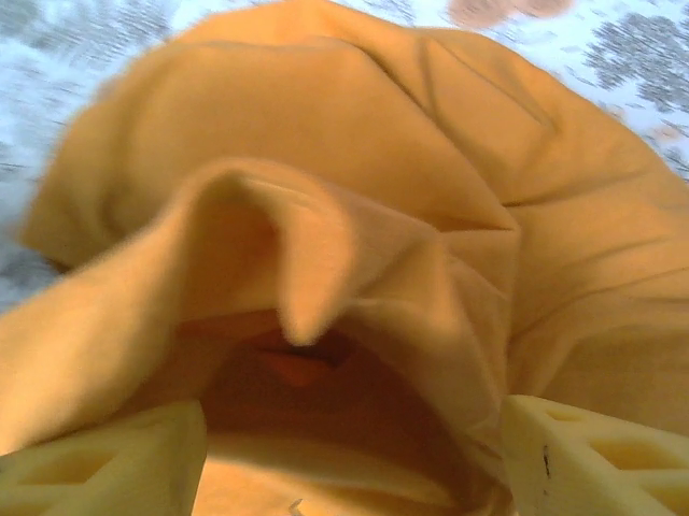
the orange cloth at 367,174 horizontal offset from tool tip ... right 0.010 m
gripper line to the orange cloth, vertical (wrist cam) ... up 0.021 m
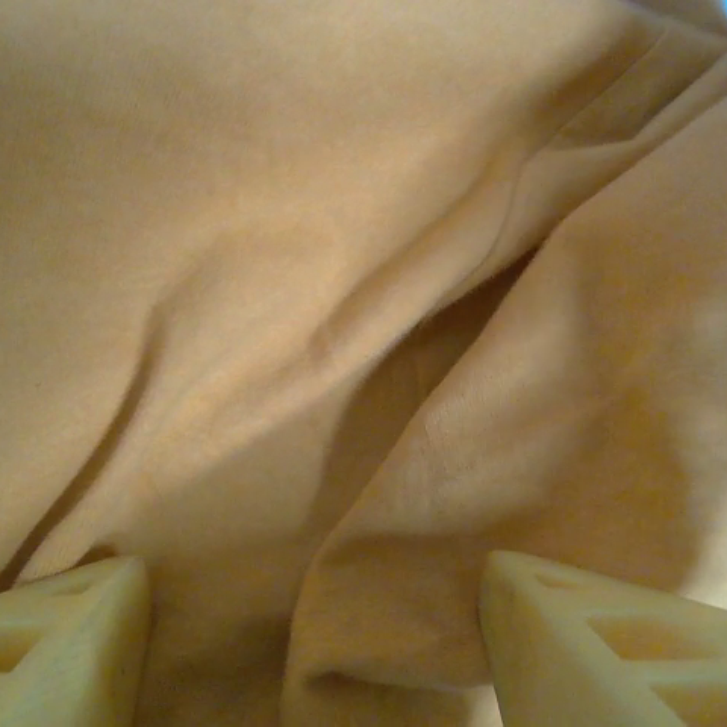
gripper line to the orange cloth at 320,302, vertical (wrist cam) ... up 0.038 m
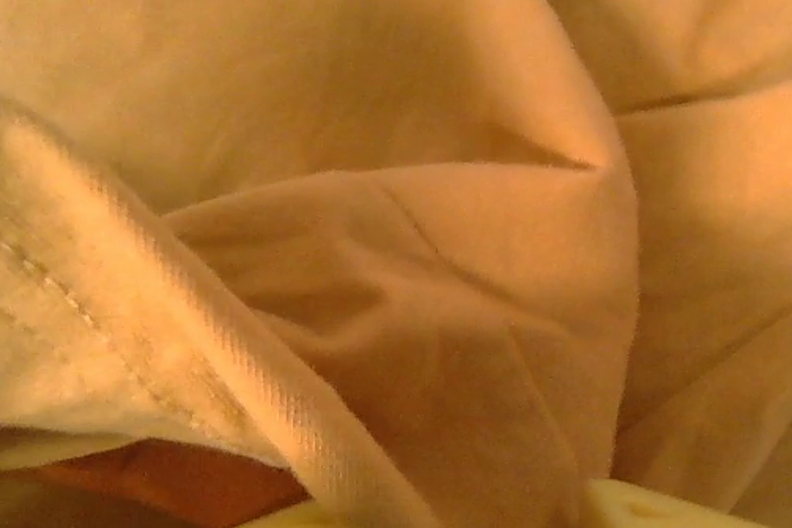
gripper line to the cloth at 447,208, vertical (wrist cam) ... up 0.036 m
